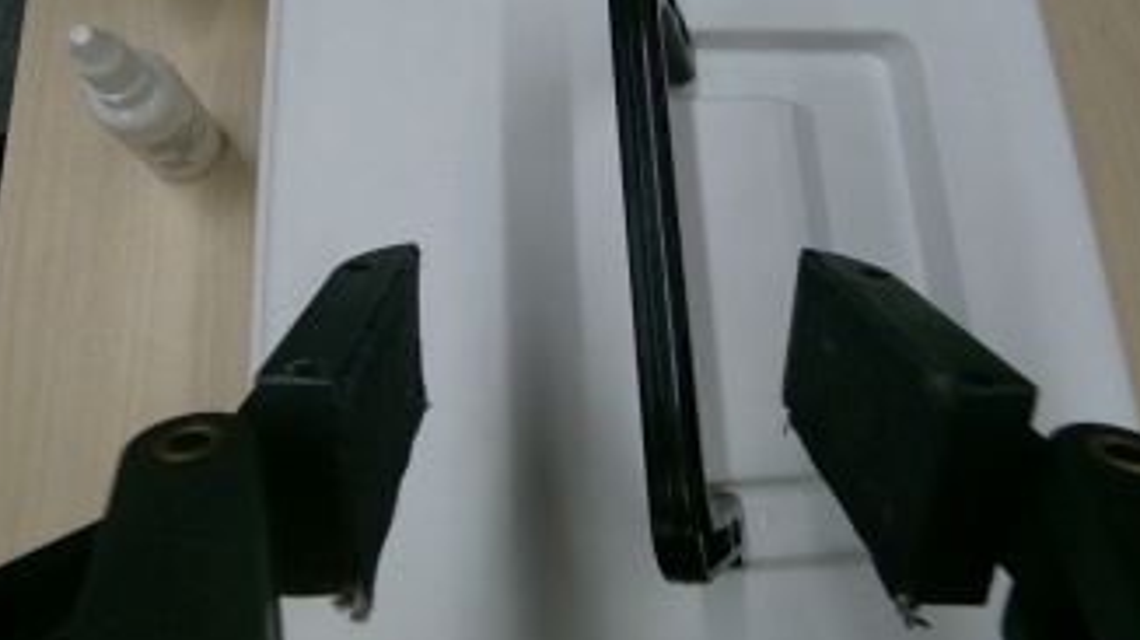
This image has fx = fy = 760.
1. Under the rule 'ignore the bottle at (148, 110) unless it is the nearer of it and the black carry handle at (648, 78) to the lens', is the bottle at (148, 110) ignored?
yes
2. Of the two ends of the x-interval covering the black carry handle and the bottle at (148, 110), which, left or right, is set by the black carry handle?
right
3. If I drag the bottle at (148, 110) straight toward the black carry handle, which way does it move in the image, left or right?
right
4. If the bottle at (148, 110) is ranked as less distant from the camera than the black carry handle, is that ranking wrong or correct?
wrong
